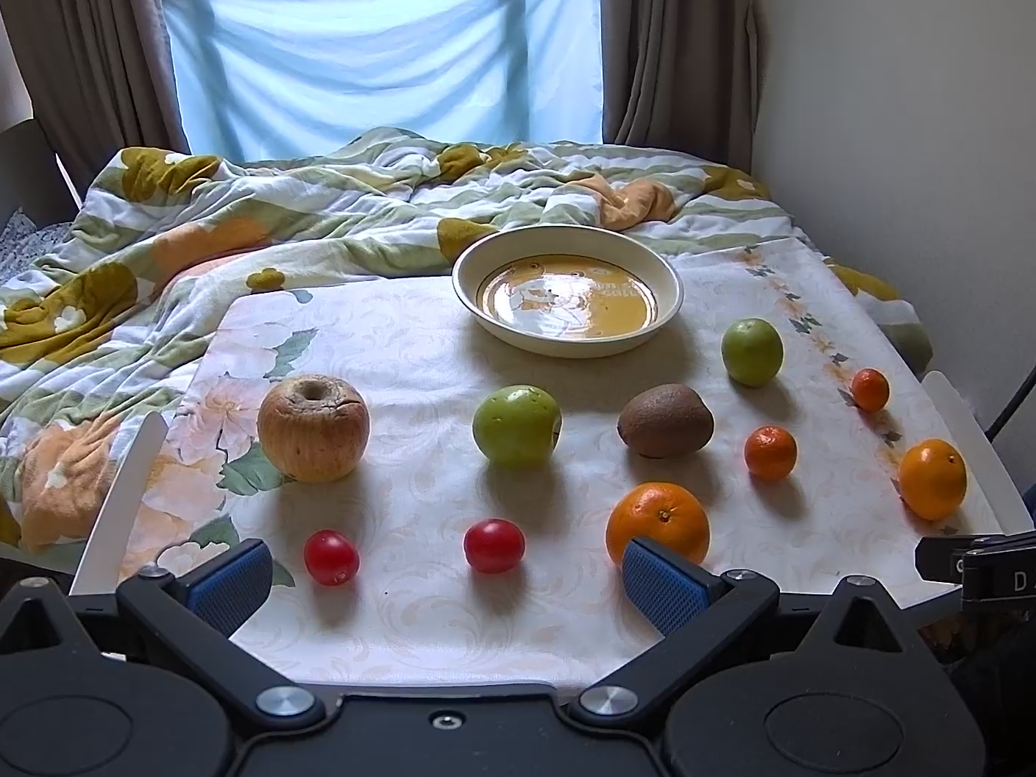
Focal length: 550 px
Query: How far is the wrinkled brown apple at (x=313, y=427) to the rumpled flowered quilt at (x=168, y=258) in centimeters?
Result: roughly 81.9 cm
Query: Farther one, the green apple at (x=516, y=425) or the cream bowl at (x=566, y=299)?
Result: the cream bowl
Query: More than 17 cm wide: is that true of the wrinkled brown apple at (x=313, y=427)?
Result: no
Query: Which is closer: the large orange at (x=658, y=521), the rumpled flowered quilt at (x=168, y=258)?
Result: the large orange
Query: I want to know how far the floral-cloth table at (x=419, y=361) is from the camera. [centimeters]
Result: roughly 43.3 cm
